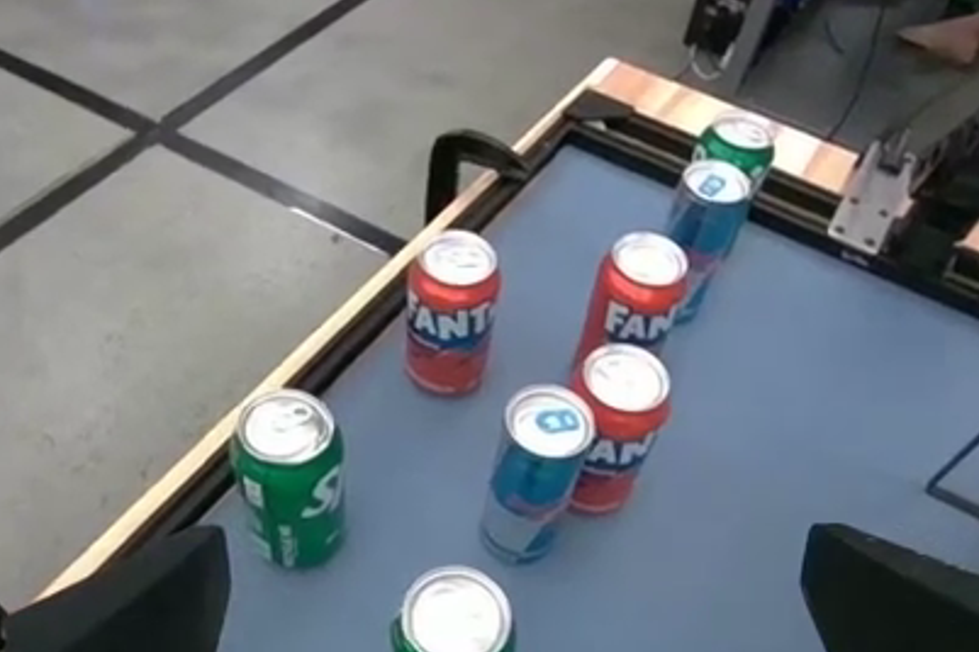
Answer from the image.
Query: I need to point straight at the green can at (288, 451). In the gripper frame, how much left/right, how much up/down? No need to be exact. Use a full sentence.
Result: The sideways and vertical offset from the gripper's axis to the green can at (288, 451) is 0.10 m left and 0.12 m down.
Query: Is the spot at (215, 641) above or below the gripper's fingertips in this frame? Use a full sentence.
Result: The spot at (215, 641) appears below the gripper's fingertips in the frame.
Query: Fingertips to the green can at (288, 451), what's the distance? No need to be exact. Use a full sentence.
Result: Measured from the fingertips, the green can at (288, 451) is 0.36 m away.
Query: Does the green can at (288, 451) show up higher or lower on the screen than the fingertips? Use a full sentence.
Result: In the image, the green can at (288, 451) appears higher than the fingertips.
